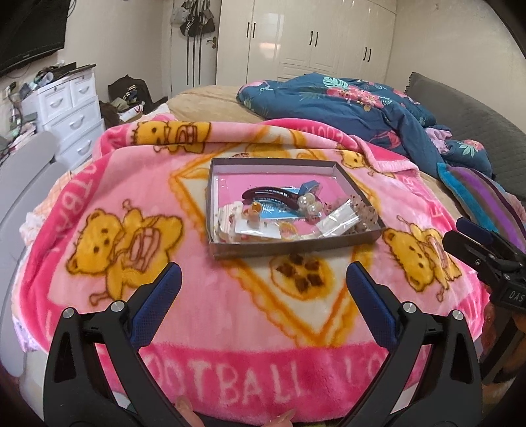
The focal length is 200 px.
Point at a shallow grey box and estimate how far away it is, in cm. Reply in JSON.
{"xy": [222, 251], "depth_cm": 27.0}
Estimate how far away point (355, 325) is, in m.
0.22
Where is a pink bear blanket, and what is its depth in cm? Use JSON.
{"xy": [251, 352], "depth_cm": 18.8}
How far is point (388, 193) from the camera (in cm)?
45.5
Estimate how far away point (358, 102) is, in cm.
59.5
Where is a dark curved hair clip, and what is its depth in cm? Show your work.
Position in the image: (273, 193)
Edge pixels: (246, 190), (297, 201)
Apparent span = √((297 - 246)² + (201 - 190)²) = 52 px
Real span ≈ 9.3 cm
Depth = focal length × real span / apparent span = 200 × 9.3 / 52 = 35.8 cm
